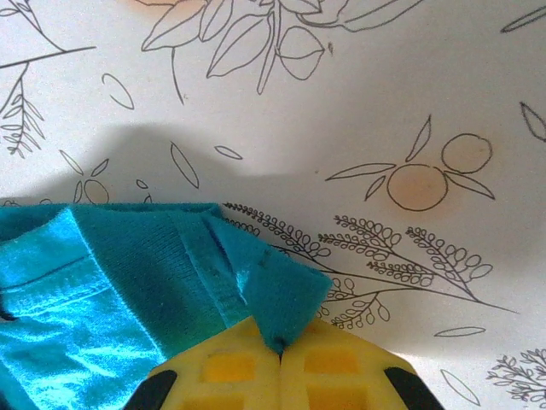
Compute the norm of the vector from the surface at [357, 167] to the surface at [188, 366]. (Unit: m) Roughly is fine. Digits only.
0.05
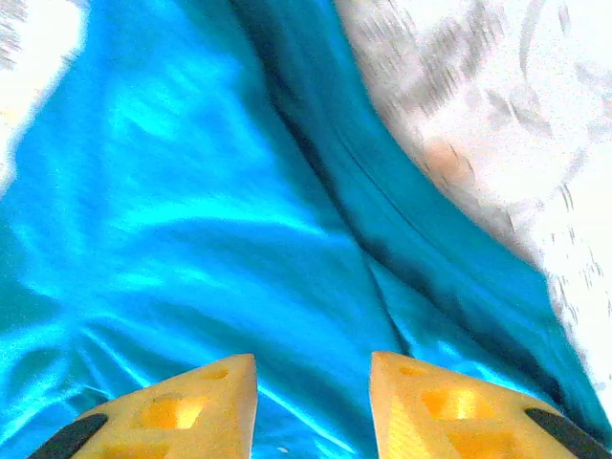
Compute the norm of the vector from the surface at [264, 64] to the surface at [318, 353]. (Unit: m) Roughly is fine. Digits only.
0.11
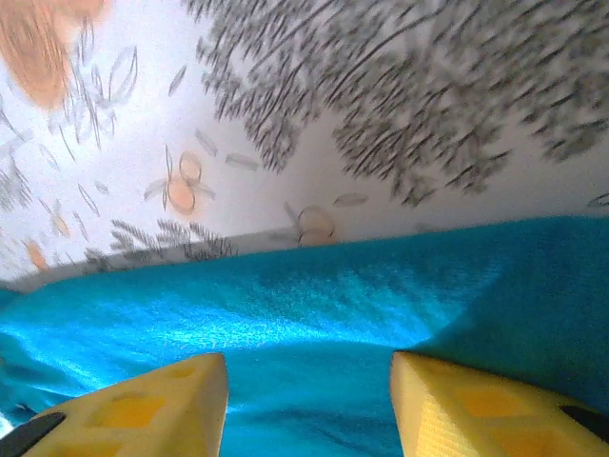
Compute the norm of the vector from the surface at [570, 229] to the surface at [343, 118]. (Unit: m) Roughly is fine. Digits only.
0.05
